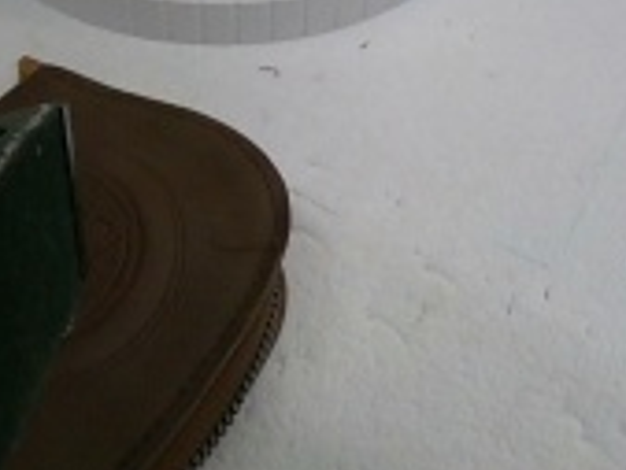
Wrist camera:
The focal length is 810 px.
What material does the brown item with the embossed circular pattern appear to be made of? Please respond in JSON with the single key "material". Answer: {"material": "leather or imitation leather"}
Is it point x=298, y=353 or the brown zip pouch at pixel x=161, y=309 that's farther from the camera? Answer: point x=298, y=353
I need the actual distance from the brown zip pouch at pixel x=161, y=309 to point x=168, y=420, not the on-screen one. Report lengths in inches. Number only. Answer: 0.8
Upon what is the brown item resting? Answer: A white, textured surface.
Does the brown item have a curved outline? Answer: Yes, it does.
